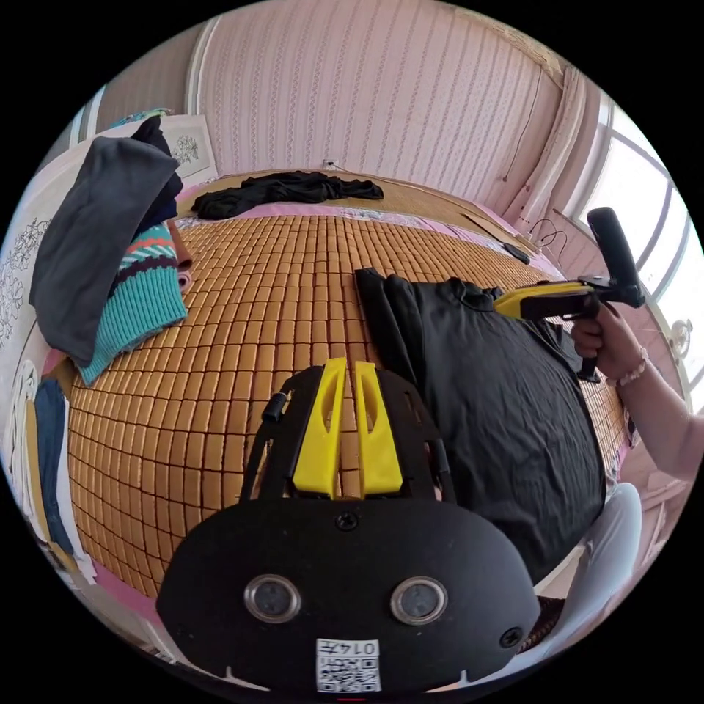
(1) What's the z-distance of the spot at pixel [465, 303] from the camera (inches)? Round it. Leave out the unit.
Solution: 16
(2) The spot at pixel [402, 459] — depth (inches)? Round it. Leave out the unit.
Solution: 3
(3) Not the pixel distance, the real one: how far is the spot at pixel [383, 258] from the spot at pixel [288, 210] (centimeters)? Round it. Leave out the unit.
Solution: 41
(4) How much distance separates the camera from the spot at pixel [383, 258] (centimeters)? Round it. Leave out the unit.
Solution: 46
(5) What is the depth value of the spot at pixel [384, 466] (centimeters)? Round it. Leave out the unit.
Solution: 7
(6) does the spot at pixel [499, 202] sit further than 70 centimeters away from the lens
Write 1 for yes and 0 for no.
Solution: 1
